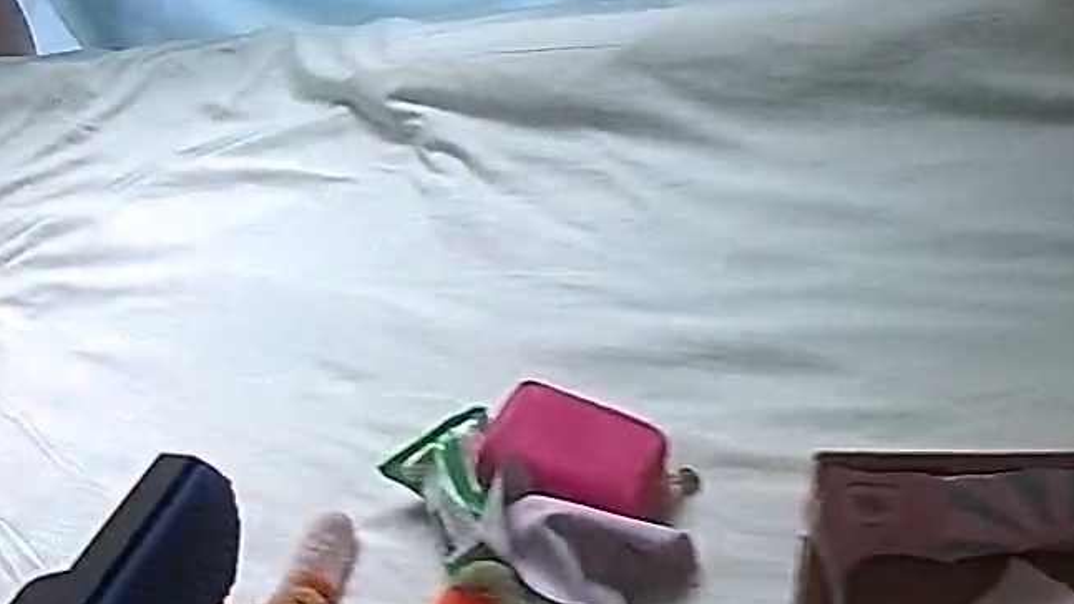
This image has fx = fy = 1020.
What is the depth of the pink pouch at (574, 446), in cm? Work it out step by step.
Actual span ≈ 10.7 cm
Edge pixels: (486, 423), (667, 472)
Apparent span = √((667 - 486)² + (472 - 423)²) = 188 px
Depth = focal length × actual span / apparent span = 1020 × 10.7 / 188 = 58.1 cm
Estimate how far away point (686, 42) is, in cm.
81.0
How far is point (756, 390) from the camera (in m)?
0.615
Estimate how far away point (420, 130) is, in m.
0.828
